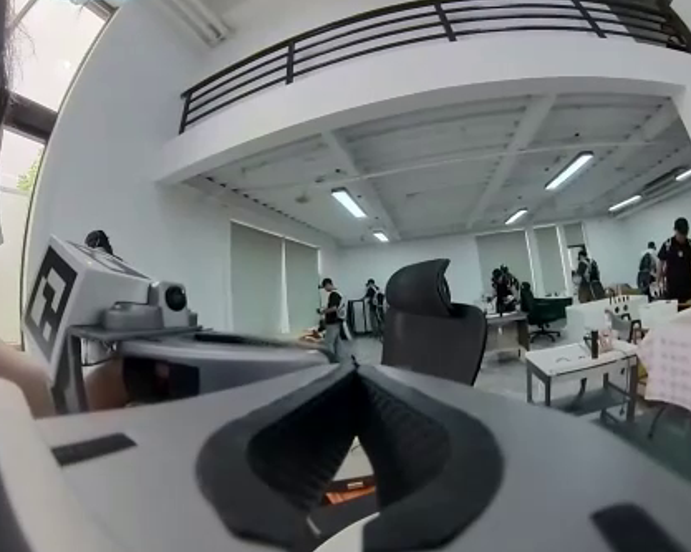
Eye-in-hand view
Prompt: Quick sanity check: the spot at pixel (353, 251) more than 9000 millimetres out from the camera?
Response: no

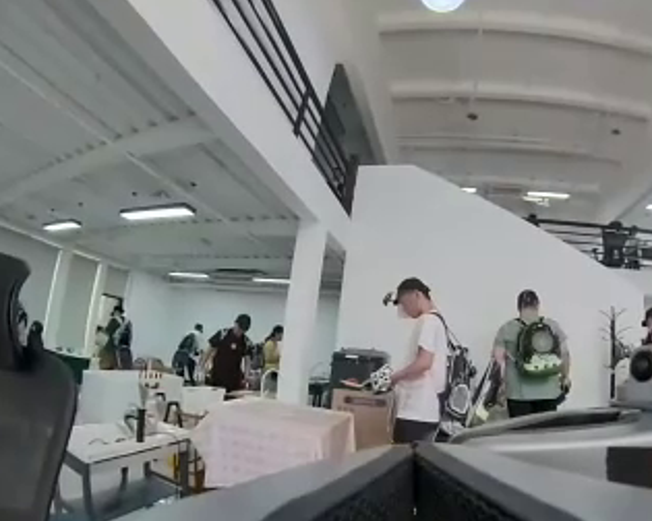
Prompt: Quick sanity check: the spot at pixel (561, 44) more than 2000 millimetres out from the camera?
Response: yes

